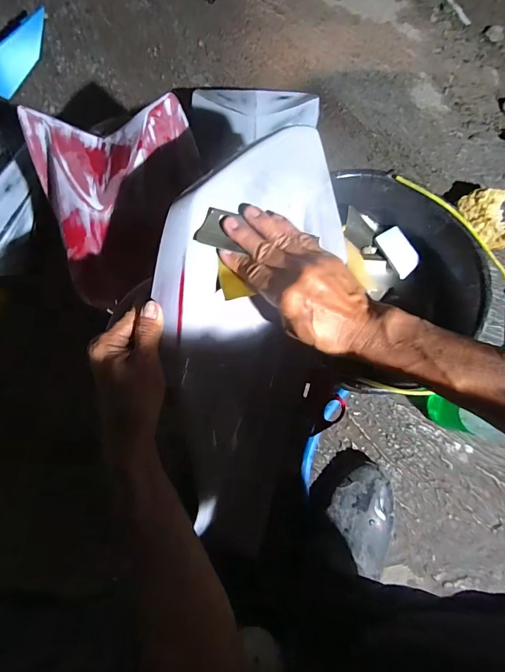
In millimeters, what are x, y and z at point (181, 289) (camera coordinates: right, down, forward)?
(-68, -45, 335)

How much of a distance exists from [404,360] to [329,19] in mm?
853

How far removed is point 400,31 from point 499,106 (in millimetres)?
274

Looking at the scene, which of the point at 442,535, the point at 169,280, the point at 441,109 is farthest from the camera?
the point at 441,109

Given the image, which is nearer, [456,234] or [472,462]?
[456,234]

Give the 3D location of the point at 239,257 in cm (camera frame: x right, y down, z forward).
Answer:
(-1.3, -7.6, 33.3)

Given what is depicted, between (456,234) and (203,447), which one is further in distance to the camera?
(456,234)

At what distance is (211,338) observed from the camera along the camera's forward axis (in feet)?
1.14

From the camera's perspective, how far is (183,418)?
1.175 ft

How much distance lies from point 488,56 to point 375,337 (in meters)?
0.92

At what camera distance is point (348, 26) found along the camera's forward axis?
73.6cm

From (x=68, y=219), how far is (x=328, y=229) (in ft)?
1.07

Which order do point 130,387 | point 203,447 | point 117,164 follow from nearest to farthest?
point 130,387, point 203,447, point 117,164

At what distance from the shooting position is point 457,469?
1.909 ft

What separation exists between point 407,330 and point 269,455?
0.20 m

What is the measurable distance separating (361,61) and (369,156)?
245mm

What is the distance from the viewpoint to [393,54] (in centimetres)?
73.2

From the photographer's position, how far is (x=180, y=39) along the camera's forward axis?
28.21 inches

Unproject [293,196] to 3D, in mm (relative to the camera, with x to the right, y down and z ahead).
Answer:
(44, -155, 380)

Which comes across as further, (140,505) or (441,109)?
(441,109)

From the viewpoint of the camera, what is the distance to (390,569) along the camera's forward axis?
57.1cm

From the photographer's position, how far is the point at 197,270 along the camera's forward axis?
337 mm

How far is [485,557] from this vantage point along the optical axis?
1.857 ft
